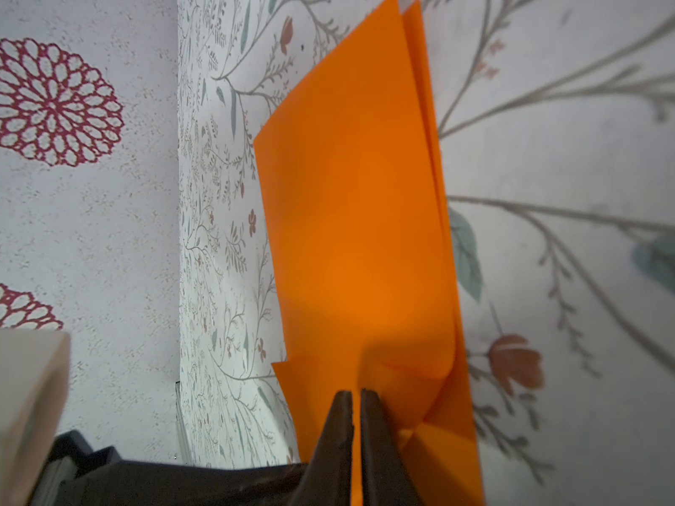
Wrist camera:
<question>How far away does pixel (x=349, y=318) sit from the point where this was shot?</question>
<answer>From the lens, pixel (x=349, y=318) is about 11 centimetres away.</answer>
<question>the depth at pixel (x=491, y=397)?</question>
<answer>The depth of pixel (x=491, y=397) is 6 centimetres.</answer>
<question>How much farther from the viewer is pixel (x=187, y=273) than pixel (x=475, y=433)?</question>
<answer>Depth-wise, pixel (x=187, y=273) exceeds pixel (x=475, y=433) by 38 centimetres.</answer>
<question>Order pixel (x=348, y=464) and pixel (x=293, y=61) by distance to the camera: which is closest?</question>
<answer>Of pixel (x=348, y=464) and pixel (x=293, y=61), the lower depth value goes to pixel (x=348, y=464).</answer>
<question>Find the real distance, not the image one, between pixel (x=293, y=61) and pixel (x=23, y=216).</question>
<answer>Pixel (x=23, y=216) lies at a distance from pixel (x=293, y=61) of about 57 centimetres.</answer>
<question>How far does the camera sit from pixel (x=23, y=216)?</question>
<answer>Pixel (x=23, y=216) has a depth from the camera of 48 centimetres.</answer>
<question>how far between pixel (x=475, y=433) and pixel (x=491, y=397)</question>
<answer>Measured point to point, pixel (x=475, y=433) and pixel (x=491, y=397) are 1 centimetre apart.</answer>
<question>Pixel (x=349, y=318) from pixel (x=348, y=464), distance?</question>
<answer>The distance separating pixel (x=349, y=318) and pixel (x=348, y=464) is roughly 4 centimetres.</answer>
